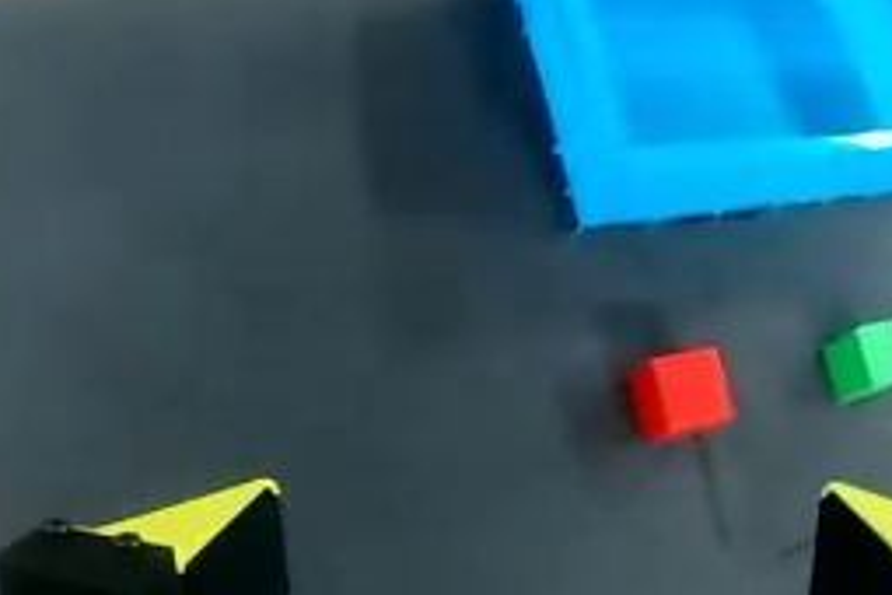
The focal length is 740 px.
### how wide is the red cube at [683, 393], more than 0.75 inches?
yes

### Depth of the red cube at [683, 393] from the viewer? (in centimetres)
28.0 centimetres

